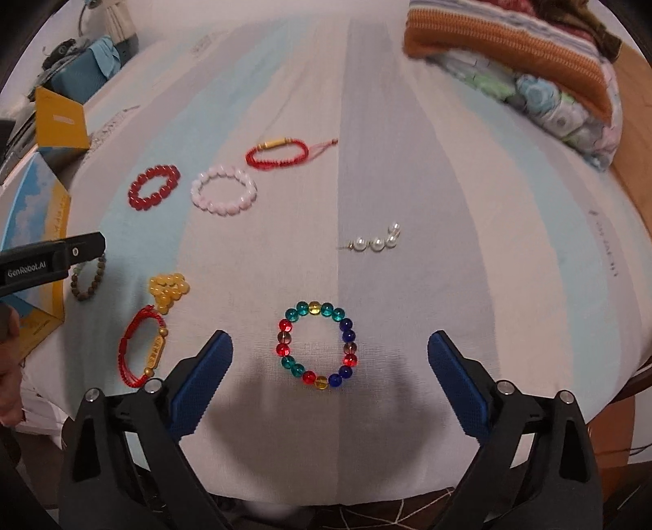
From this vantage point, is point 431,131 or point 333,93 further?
point 333,93

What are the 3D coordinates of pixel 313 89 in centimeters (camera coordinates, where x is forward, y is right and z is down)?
(37.0, -3.5, -31.7)

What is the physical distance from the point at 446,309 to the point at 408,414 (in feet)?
0.303

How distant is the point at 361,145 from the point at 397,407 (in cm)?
28.1

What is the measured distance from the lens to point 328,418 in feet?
0.514

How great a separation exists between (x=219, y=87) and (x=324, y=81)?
214 millimetres

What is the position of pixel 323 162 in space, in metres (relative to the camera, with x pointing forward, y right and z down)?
(0.262, -0.010, -0.115)

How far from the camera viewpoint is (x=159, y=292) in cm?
18.0

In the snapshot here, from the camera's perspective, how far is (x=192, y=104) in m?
0.342

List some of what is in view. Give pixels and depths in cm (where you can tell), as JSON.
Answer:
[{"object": "striped bed", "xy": [448, 171], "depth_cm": 27.6}, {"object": "multicoloured glass bracelet", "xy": [317, 346]}, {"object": "pearl strand", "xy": [377, 241]}]

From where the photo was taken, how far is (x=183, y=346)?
16.9 cm

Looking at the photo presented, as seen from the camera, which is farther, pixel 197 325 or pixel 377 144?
pixel 377 144

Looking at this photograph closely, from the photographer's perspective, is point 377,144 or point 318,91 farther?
point 318,91

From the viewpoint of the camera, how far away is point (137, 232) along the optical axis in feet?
0.687

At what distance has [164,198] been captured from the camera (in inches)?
9.03

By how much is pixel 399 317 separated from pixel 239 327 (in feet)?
0.411

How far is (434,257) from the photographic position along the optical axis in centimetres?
21.8

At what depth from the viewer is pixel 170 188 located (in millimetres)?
234
